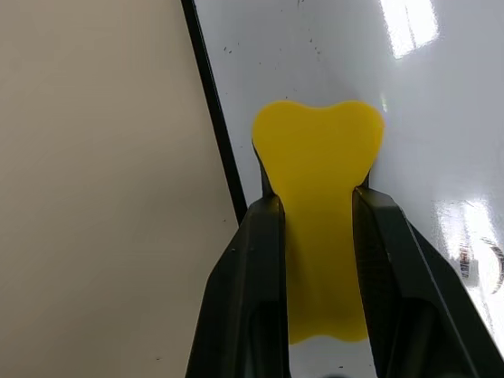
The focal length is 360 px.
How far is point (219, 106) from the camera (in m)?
0.115
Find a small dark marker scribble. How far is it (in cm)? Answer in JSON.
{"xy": [489, 260], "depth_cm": 11.1}
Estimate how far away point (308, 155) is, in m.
0.092
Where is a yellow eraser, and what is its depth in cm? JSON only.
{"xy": [318, 188], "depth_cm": 9.3}
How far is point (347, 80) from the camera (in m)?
0.113
